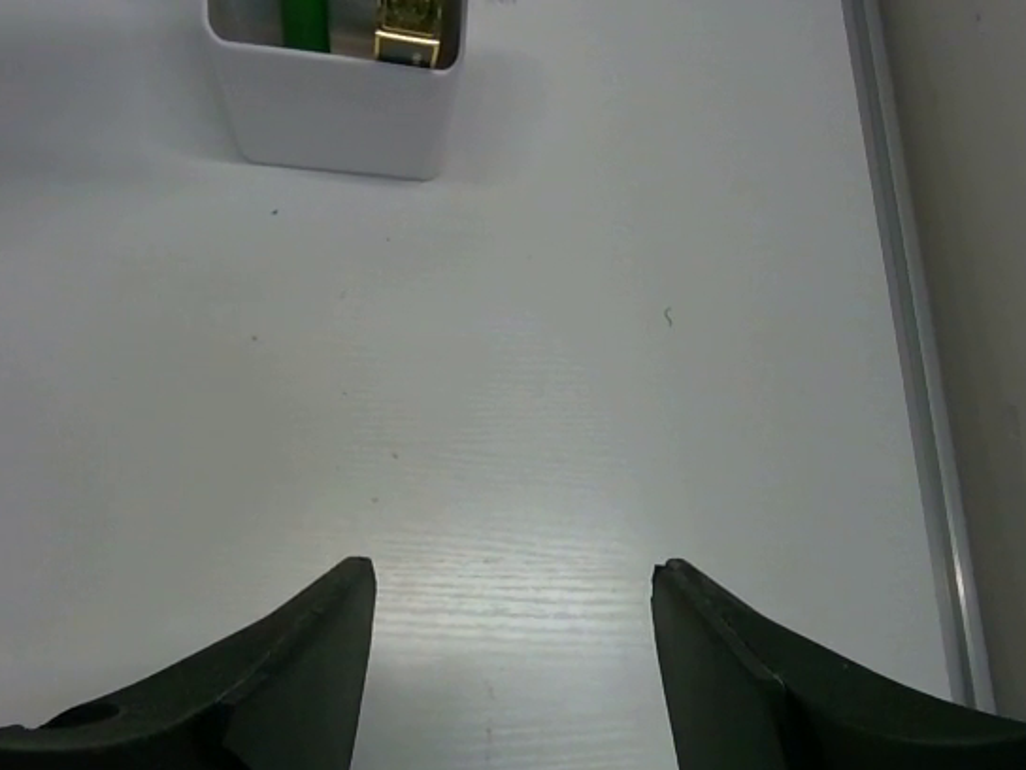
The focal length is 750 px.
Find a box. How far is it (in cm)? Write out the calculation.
Location: (332, 123)
Endpoints: (219, 90), (455, 90)
Size in pixels = 455 - 219 = 236 px
True size ≈ 9.1 cm
Distance from the camera = focal length · true size / size in pixels = 750 · 9.1 / 236 = 28.9 cm
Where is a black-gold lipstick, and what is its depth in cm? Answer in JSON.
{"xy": [410, 31], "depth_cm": 26.1}
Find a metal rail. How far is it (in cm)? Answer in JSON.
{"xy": [917, 340], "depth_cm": 40.4}
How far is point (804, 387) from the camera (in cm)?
36.1
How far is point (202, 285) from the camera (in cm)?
31.0
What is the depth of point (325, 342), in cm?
31.5
